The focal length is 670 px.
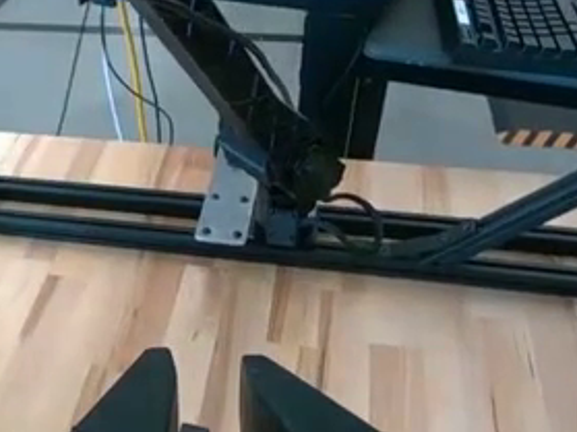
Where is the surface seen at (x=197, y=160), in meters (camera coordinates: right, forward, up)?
(-0.107, 0.778, 0.064)

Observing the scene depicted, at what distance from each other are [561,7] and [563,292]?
0.430 metres

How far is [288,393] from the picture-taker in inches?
3.50

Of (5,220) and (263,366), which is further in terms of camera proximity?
(5,220)

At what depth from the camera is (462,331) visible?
2.014 ft

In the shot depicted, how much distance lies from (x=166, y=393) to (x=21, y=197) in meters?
0.677

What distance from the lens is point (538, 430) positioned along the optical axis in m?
0.543

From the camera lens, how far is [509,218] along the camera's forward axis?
61.6cm

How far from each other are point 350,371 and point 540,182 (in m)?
0.352

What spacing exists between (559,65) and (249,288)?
46.2 cm

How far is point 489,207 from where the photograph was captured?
0.755 meters

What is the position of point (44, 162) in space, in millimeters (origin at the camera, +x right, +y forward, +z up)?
(-286, 758, 65)

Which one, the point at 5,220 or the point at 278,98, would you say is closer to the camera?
the point at 278,98

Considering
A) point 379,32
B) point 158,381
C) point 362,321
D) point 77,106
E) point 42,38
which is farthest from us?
point 42,38

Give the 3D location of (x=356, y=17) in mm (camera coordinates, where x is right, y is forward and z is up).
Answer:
(78, 874, 242)

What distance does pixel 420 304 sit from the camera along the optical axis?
2.080 ft

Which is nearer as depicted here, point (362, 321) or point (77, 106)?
point (362, 321)

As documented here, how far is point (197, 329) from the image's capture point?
0.590 m

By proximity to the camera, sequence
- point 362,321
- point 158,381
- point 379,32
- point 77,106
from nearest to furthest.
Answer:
1. point 158,381
2. point 362,321
3. point 379,32
4. point 77,106

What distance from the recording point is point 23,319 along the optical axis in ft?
1.901

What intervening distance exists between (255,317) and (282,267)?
0.068 m

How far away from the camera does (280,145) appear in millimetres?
574

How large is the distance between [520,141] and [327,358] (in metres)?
1.894
